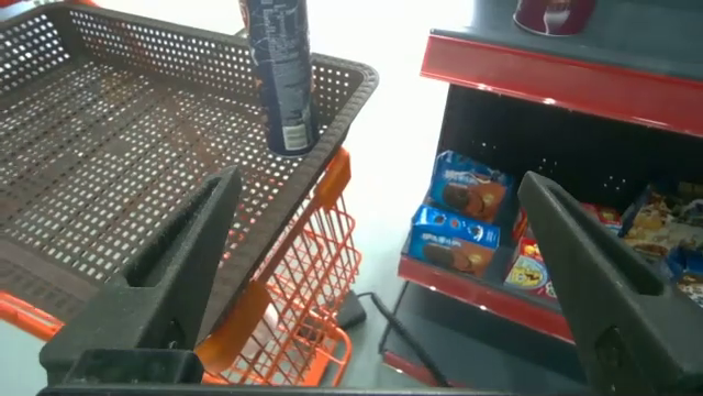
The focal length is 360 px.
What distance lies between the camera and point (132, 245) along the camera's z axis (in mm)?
357

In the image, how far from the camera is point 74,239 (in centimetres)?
36.2

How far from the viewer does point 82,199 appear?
0.39 m

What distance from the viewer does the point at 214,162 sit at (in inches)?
16.82

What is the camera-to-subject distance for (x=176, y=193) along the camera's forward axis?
39.9 cm

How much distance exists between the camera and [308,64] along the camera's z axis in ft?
1.15

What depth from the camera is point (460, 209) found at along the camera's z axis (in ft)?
2.36

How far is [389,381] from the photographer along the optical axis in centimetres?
96.8
